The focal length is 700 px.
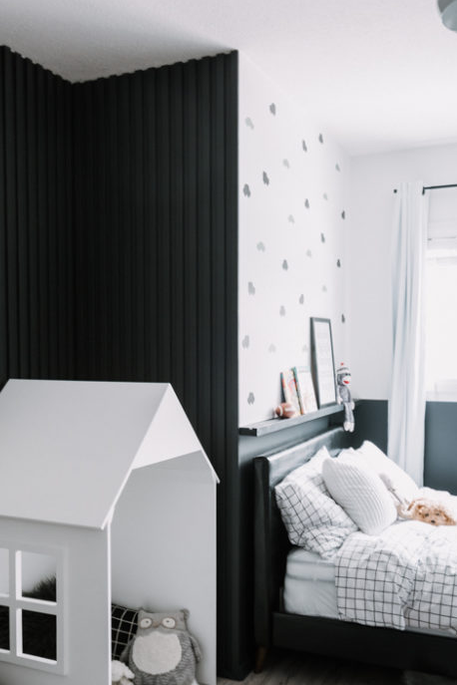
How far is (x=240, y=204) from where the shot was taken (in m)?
3.01

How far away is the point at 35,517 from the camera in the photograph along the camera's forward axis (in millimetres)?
2227

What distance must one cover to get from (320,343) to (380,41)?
63.1 inches

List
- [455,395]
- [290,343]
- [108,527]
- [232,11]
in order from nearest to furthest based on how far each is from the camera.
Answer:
[108,527] < [232,11] < [290,343] < [455,395]

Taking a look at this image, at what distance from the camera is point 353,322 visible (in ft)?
14.8

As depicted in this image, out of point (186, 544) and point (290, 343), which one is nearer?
point (186, 544)

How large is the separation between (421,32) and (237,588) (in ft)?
7.72

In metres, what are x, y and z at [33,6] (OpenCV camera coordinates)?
(-0.70, -1.20, 2.60)

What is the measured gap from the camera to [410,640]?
263 centimetres

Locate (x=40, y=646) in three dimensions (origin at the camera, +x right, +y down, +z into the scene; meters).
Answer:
(-0.68, 1.11, 2.50)

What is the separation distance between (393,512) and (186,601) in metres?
1.03

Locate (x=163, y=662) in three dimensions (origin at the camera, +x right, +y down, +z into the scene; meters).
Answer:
(-0.26, 1.27, 2.72)

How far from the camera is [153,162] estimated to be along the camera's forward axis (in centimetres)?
316

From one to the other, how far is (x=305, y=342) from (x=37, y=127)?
169 cm

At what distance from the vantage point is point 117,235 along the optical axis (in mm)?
3236

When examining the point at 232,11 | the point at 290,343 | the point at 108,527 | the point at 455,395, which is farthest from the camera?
the point at 455,395

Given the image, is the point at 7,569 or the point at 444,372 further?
the point at 444,372

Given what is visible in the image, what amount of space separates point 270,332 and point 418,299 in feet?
4.37

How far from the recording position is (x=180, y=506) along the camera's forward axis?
9.48 feet

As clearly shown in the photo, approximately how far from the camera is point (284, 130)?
3495mm

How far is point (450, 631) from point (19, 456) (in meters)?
1.72

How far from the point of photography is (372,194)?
14.7 feet
